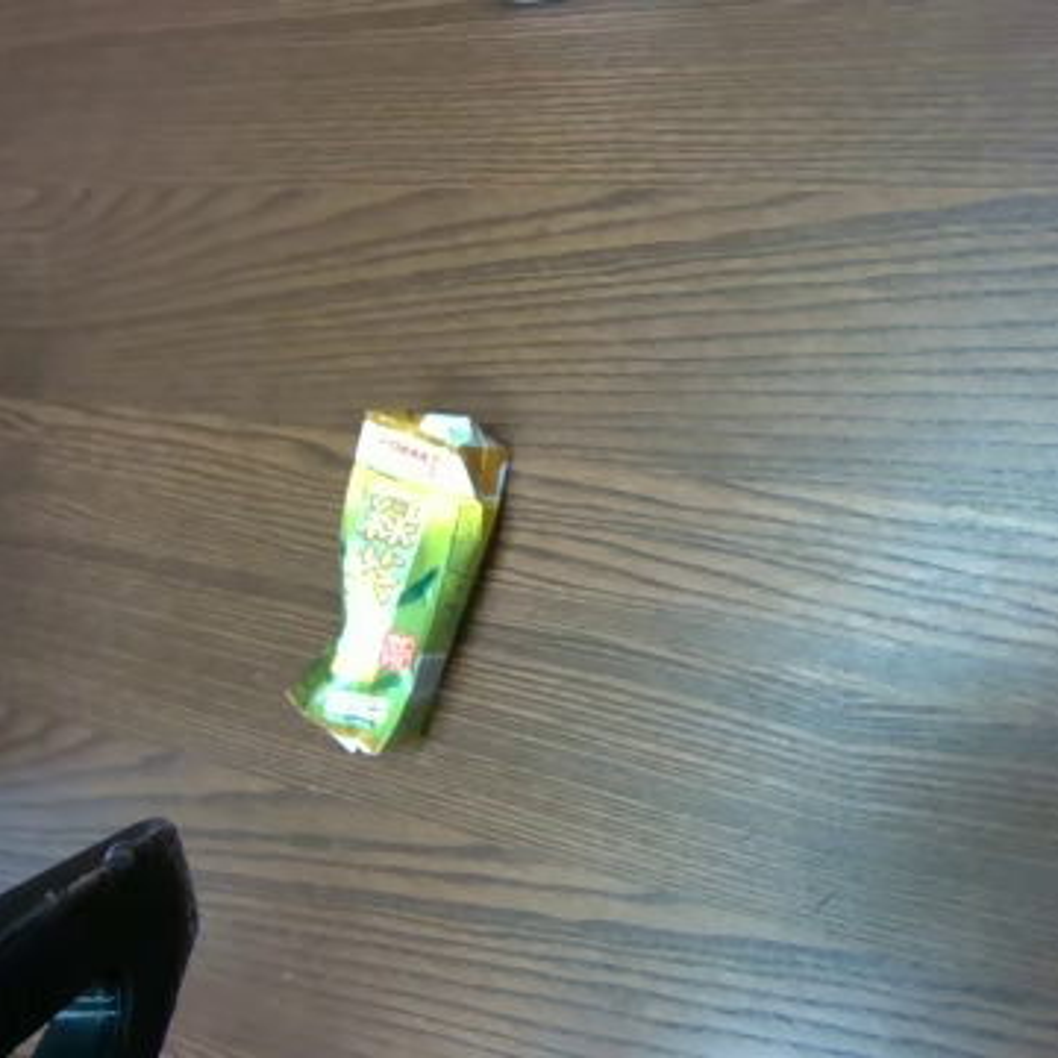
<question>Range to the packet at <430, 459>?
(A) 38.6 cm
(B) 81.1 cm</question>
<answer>A</answer>
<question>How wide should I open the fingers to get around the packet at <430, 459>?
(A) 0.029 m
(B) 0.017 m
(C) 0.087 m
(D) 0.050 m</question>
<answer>D</answer>
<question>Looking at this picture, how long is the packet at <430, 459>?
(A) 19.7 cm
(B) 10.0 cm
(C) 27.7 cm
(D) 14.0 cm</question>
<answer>D</answer>
